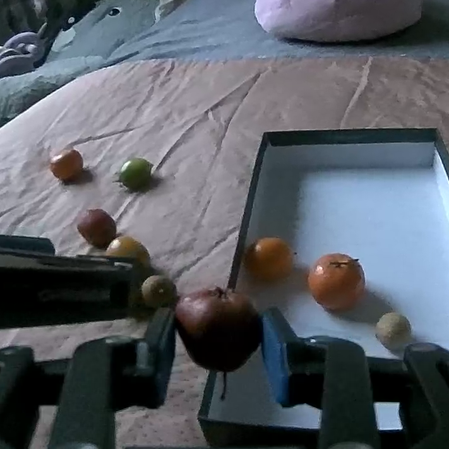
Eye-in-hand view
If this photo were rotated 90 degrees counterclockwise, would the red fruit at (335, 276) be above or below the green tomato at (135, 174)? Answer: above
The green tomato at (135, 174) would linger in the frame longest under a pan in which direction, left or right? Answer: left
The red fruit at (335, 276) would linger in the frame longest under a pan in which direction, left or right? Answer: right
